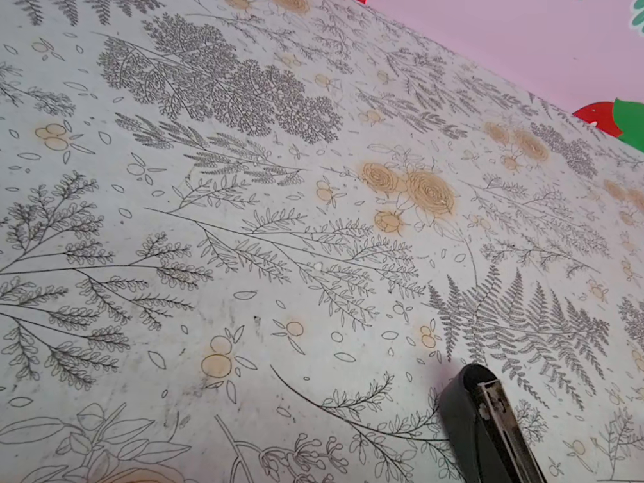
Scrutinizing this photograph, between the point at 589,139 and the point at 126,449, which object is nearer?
the point at 126,449

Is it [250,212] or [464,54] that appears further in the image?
[464,54]

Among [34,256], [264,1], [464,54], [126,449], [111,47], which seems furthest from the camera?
[464,54]

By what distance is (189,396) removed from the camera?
0.595ft

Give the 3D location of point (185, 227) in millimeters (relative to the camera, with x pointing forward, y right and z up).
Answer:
(235, -69, 5)

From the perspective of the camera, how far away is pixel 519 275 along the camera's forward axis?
30.0cm

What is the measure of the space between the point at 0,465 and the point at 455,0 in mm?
536

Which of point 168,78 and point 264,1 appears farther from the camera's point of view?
point 264,1

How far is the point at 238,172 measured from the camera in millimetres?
272

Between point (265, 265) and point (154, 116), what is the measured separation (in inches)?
4.39

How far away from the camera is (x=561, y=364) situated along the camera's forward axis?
260mm

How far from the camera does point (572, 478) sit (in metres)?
0.210

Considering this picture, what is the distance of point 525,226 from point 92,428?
1.045ft

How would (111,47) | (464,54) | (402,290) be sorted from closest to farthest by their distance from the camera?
(402,290)
(111,47)
(464,54)

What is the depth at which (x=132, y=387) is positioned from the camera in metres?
0.178

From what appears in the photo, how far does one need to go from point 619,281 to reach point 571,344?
0.359ft

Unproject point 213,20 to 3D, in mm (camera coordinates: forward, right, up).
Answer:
(362, -78, 150)

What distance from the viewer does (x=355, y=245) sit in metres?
0.266

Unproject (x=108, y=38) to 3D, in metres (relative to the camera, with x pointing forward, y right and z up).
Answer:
(0.308, -0.131, 0.115)

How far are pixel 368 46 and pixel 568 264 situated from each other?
0.258m

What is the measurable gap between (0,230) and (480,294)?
10.08 inches

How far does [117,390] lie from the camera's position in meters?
0.175

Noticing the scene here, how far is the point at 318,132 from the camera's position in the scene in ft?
1.058
